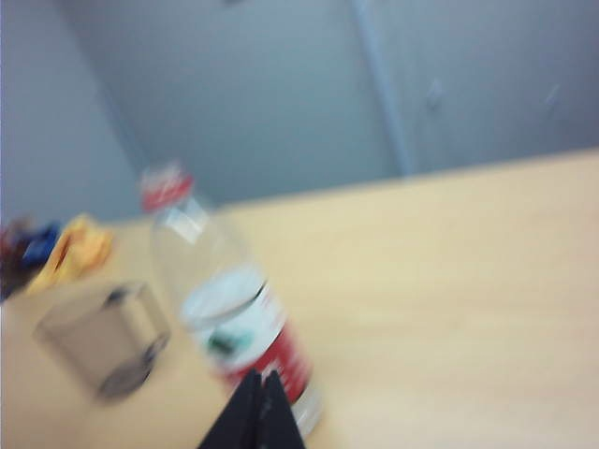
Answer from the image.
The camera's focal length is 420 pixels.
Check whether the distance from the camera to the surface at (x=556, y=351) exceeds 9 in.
Yes.

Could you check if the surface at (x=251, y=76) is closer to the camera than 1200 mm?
No.

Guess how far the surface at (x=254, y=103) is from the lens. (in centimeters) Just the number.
208.7

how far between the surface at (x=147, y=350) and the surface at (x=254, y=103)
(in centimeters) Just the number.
177.9

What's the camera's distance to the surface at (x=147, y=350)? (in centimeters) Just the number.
46.5

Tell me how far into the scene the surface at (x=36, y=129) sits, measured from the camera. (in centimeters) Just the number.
207.2

